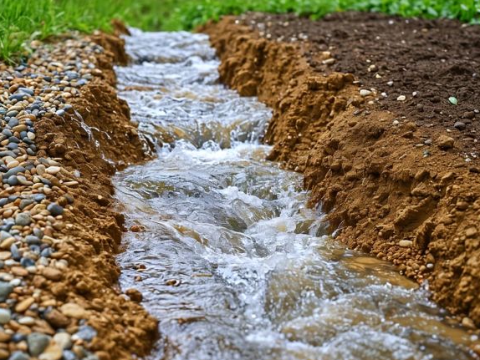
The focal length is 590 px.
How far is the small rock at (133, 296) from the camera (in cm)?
319.9
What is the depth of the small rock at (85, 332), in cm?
271.5
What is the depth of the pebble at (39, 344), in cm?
259.4
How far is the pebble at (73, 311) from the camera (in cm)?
280.1
